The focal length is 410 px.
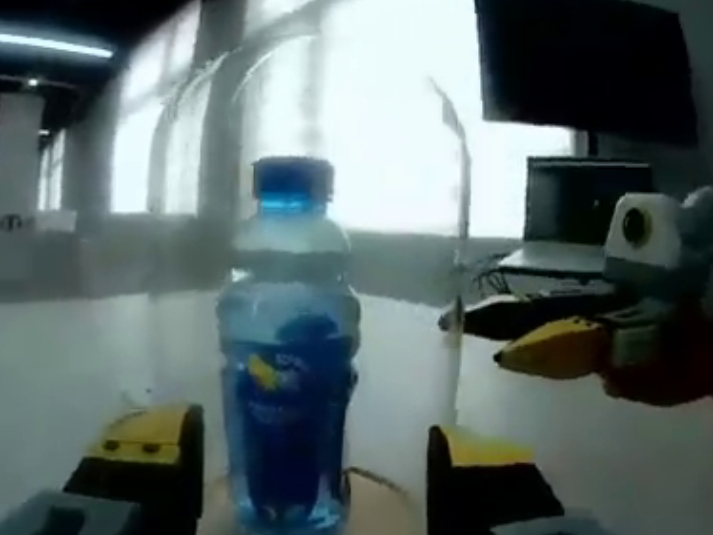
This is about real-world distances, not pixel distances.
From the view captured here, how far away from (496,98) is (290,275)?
84.2 cm

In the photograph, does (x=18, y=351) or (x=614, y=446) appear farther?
(x=18, y=351)

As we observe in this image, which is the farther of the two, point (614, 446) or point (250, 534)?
point (614, 446)

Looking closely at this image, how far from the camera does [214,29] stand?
2550mm

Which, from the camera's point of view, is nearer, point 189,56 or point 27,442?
point 27,442

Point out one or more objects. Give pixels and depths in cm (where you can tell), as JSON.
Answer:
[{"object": "clear glass dome cover", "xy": [447, 183]}, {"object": "Mizone bottle", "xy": [288, 374], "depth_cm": 17.0}, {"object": "dark monitor", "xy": [584, 63], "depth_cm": 77.7}]

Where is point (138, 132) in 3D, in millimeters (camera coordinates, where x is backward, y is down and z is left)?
(-3478, -1347, 2194)

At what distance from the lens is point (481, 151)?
1.390m

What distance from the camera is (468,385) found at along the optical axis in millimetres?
493

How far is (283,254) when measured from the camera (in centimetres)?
17.1

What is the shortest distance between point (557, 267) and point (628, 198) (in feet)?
1.726

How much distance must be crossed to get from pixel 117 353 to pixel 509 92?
942mm

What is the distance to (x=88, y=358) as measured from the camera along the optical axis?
1.561 ft

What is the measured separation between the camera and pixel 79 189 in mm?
4478

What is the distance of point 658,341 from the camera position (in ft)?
0.586

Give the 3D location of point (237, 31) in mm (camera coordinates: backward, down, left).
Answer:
(-2349, -1623, 805)

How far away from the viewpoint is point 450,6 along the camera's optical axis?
137.3cm

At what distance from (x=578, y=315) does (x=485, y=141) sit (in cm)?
128.0
